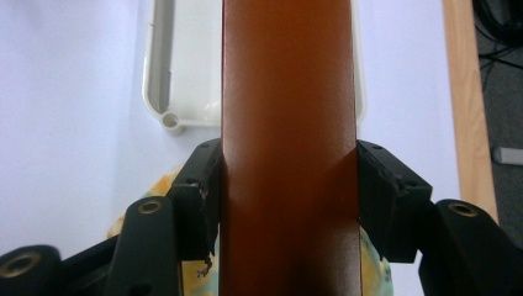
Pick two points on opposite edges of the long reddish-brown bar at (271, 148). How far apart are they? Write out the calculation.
Real size ≈ 4.0 cm
Edges: (223, 148), (354, 148)
Size in pixels = 354 − 223 = 131 px
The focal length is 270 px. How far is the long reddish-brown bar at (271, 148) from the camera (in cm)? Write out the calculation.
Distance = focal length × real size / size in pixels = 270 × 4.0 / 131 = 8.2 cm
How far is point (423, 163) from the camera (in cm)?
32.3
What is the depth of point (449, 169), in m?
0.330
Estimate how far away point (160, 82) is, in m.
0.256
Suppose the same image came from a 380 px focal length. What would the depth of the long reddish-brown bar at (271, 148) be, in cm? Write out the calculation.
Distance = focal length × real size / size in pixels = 380 × 4.0 / 131 = 11.6 cm
